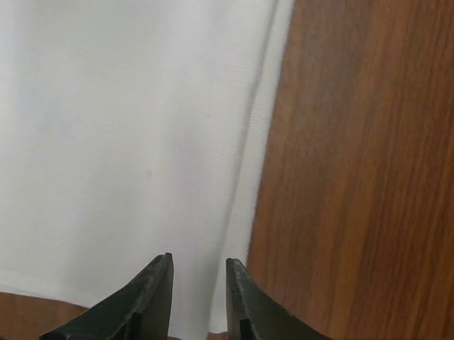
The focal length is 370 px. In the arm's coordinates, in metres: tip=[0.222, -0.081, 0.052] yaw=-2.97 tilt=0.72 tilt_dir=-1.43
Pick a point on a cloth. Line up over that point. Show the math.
Cloth: pixel (89, 127)
Spot straight below the gripper: (200, 242)
Error right in the picture ≈ -0.053 m
Error up in the picture ≈ 0.057 m
Picture right, in the arm's axes = (cos(yaw), sin(yaw)) = (cos(-2.97), sin(-2.97)) = (-0.985, -0.171)
Picture up, in the arm's axes = (-sin(yaw), cos(yaw)) = (0.171, -0.985)
Move = error right * picture right + error up * picture up = -0.053 * (-0.985, -0.171) + 0.057 * (0.171, -0.985) = (0.062, -0.047) m
Goal = tip + move = (0.222, -0.081) + (0.062, -0.047) = (0.284, -0.128) m
Length of the move = sqrt(0.062^2 + (-0.047)^2) = 0.078 m
Lined up to begin with (within 0.02 m)? 0.078 >= 0.02, so no
